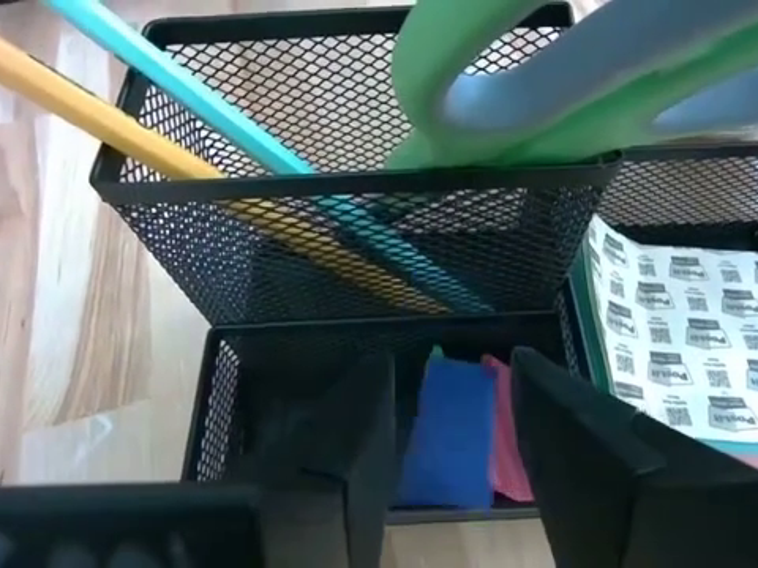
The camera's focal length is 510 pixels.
For a vector drawn from the yellow pencil at pixel (x=70, y=95) to the teal pen at pixel (x=212, y=117) in image coordinates, does its horizontal component point right or left?
right
If you push the yellow pencil at pixel (x=70, y=95) toward the centre of the photo, on which side of it are you, left or right?
left
Holding the teal pen at pixel (x=212, y=117) still, which way must the gripper be shifted, left or right as the camera sees it, to end up at the teal pen at pixel (x=212, y=117)?
left
